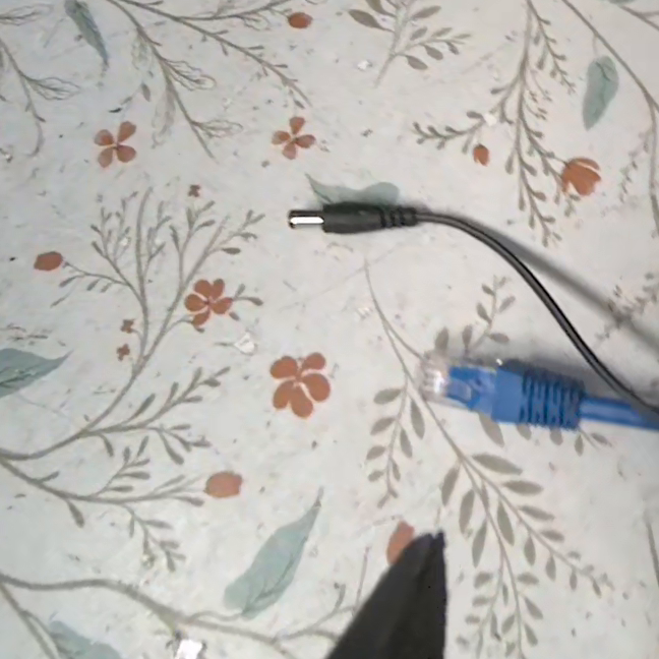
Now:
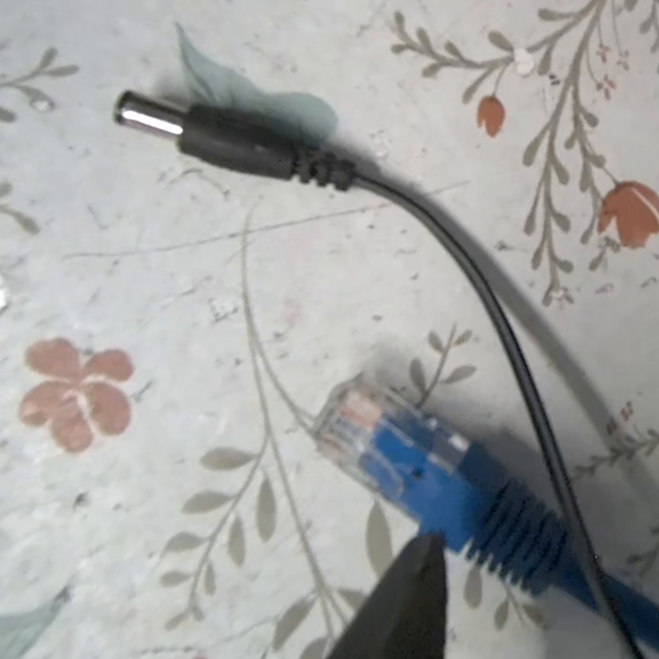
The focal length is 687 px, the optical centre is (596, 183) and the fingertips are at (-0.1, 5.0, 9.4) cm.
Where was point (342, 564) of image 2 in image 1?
[469, 440]
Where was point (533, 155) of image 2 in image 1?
[511, 166]
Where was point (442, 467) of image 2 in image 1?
[494, 373]
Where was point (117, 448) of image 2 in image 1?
[327, 408]
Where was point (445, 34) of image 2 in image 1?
[443, 123]
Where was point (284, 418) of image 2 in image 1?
[413, 362]
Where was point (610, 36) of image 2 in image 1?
[535, 86]
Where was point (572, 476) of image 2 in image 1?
[592, 344]
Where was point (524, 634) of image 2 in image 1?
[598, 453]
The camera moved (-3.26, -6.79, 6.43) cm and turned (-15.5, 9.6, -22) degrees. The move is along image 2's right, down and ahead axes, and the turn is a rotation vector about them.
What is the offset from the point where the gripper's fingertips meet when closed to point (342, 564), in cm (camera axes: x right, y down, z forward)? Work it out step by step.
Same point in image 1: (469, 440)
Lens distortion: small
With the camera's turn undone = (469, 440) rotated by (15.5, -9.6, 22) degrees = (303, 168)
Shift in y = 168 - 564 = -396 px
Pixels from centre = 168 - 183 = -15 px
Depth = (focal length · move down - pixels from centre · move ahead) / shift = (687 · (-6.79) - (-15) · 6.43) / (-396) = (-4664.73 - (-96.45)) / (-396) = -4568.28 / (-396) = 11.5 cm
Right of the camera ≈ -4.2 cm
Down from the camera ≈ 6.0 cm
Offset = (right, down, depth) - fingertips = (-4.2, 6.0, 11.5) - (-0.1, 5.0, 9.4) = (-4.1, 1.0, 2.1) cm
Between the fingers? maybe
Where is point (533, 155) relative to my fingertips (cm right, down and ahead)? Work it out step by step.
Same point in image 1: (511, 166)
Lens distortion: small
With the camera's turn undone = (511, 166) rotated by (15.5, -9.6, 22) degrees = (437, -83)
Shift in y = -83 - 155 = -238 px
Pixels from centre = -83 - 183 = -266 px
Depth = (focal length · move down - pixels from centre · move ahead) / shift = (687 · (-6.79) - (-266) · 6.43) / (-238) = (-4664.73 - (-1710.38)) / (-238) = -2954.35 / (-238) = 12.4 cm
Right of the camera = (x - centre x) · depth / focal length = (533 - 596) · 12.4 / 687 = -1.1 cm
Down from the camera = (y - centre y) · depth / focal length = (155 - 183) · 12.4 / 687 = -0.5 cm
Offset = (right, down, depth) - fingertips = (-1.1, -0.5, 12.4) - (-0.1, 5.0, 9.4) = (-1.0, -5.5, 3.0) cm
Between the fingers? no
